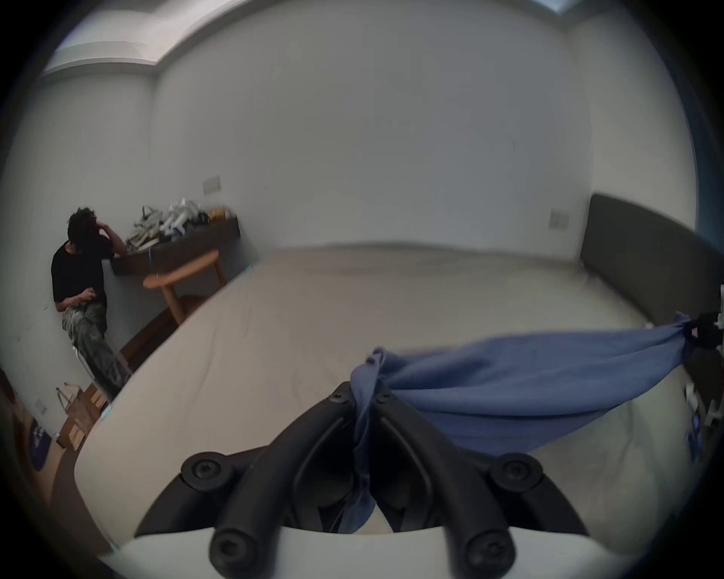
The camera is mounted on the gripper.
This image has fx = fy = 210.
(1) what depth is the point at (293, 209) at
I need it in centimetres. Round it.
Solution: ~112 cm
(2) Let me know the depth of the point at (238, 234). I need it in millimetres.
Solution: ~1221 mm
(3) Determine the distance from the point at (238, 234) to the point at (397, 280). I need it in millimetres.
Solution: ~1088 mm
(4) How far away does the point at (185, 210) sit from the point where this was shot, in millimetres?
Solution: ~853 mm
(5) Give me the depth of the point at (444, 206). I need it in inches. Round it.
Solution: ~39 in
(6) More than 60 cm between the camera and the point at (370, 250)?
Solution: Yes
